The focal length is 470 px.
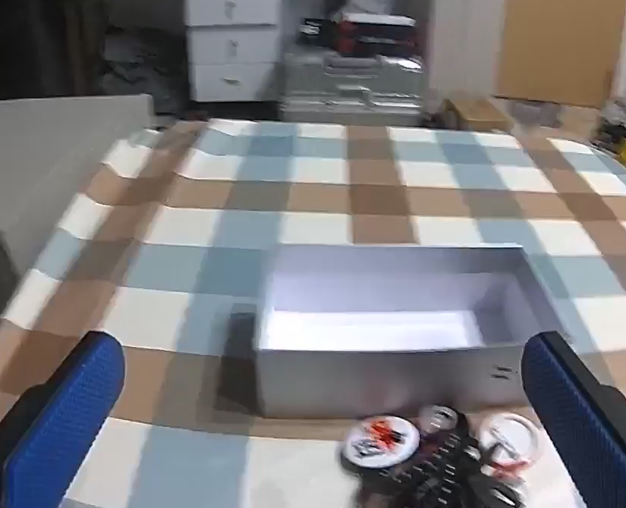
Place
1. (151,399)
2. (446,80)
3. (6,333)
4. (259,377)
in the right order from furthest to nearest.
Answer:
(446,80)
(6,333)
(151,399)
(259,377)

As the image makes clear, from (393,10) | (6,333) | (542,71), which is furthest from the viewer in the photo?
(542,71)

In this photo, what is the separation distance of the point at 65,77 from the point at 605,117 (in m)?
2.482

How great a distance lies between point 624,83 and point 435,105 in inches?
50.84

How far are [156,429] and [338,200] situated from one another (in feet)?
0.979

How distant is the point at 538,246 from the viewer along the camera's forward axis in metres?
0.415

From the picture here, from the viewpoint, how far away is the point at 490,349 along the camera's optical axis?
9.27 inches

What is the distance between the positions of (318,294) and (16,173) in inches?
13.98

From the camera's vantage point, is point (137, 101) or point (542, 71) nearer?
point (137, 101)

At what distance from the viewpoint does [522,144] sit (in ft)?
2.020

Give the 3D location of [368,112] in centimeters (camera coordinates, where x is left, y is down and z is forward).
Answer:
(-17.8, -45.1, 144.2)

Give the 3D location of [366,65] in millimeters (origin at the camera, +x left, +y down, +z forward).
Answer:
(-165, -584, 1365)

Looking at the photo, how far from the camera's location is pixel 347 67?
1.372 meters

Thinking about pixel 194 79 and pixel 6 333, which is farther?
pixel 194 79

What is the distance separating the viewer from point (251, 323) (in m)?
0.339

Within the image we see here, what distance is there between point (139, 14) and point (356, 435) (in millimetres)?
2138

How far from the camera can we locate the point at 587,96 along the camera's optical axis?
2.061m

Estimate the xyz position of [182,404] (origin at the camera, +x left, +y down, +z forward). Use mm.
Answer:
(82, 96, 277)

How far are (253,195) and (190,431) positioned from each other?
0.921 feet

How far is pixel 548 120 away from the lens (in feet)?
6.230

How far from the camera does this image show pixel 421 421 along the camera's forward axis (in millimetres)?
253

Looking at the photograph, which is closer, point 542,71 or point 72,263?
point 72,263

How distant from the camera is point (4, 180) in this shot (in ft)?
1.359
